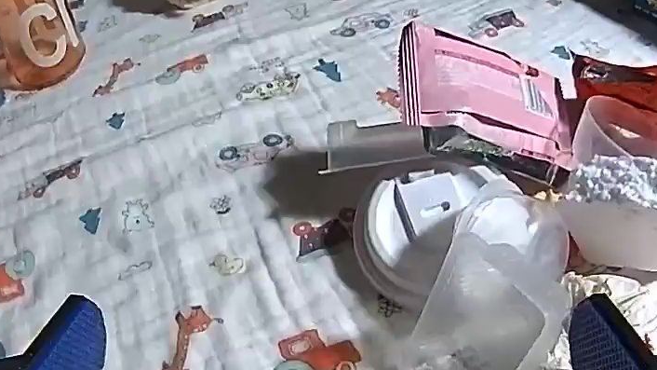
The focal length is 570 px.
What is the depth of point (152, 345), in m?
0.281
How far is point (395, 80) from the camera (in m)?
0.431
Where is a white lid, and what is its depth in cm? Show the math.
Position in the image: (403, 226)
Endpoints: (370, 280), (462, 167)
Apparent size = sqrt((462 - 370)^2 + (280 - 167)^2) = 146 px
Real size: about 7.8 cm
Distance = focal length * real size / apparent size = 570 * 7.8 / 146 = 30.5 cm
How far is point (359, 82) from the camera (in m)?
0.433
